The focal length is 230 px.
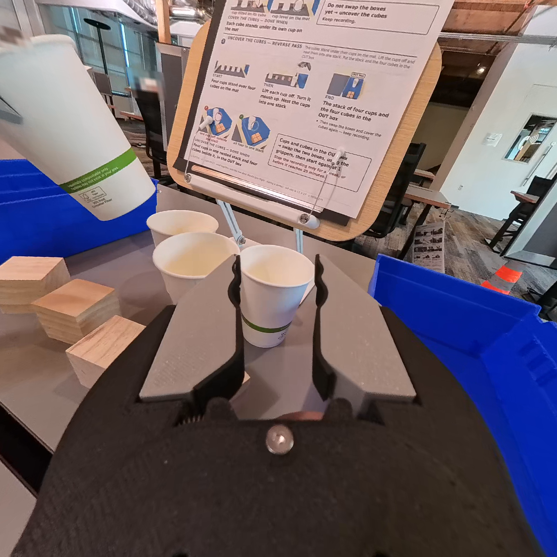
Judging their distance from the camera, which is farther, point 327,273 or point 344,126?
point 344,126

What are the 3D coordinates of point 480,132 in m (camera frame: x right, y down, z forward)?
(4.277, -3.088, 4.940)

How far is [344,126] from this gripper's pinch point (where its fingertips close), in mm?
222

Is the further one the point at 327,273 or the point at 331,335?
the point at 327,273

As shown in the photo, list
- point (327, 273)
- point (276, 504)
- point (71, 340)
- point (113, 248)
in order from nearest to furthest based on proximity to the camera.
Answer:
1. point (276, 504)
2. point (327, 273)
3. point (71, 340)
4. point (113, 248)

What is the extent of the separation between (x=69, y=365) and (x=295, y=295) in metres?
0.244

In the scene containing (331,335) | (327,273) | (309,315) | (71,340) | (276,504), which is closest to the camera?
(276,504)

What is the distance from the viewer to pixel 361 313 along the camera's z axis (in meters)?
0.089

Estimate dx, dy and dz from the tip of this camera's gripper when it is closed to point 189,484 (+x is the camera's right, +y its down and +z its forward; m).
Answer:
(-0.016, 0.053, -0.109)

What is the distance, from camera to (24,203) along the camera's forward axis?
30.1 cm

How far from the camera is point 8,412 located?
19.9cm

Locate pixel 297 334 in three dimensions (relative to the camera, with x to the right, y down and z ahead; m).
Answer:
(0.027, 0.080, 0.331)

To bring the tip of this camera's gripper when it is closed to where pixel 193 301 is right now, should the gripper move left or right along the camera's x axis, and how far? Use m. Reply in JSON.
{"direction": "left", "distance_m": 0.034}

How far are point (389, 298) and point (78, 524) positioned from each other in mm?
398

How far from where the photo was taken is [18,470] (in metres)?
0.177

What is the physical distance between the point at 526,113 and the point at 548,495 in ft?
23.546

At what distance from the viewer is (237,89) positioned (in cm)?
32.3

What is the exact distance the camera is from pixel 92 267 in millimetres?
372

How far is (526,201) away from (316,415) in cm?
426.2

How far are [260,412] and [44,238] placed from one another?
390 mm

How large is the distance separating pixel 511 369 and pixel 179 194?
84.2cm

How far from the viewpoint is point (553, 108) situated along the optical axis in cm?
437.0

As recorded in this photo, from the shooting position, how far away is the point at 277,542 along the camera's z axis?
37 mm

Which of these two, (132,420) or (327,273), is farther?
(327,273)

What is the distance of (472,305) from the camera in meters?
0.335

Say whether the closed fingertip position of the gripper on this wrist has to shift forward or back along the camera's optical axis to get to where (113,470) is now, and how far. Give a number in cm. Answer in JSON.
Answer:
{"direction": "back", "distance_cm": 10.4}

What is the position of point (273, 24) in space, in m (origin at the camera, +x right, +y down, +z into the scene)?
(-0.006, -0.325, 0.298)
